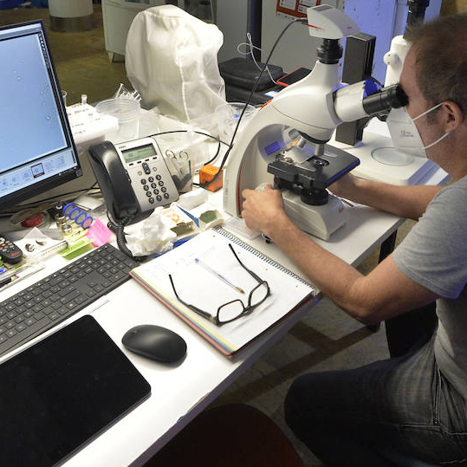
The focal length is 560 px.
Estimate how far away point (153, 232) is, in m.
1.308
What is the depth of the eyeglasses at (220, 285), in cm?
114.0
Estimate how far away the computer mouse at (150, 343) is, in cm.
104.0
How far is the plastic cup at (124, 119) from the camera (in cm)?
177.1
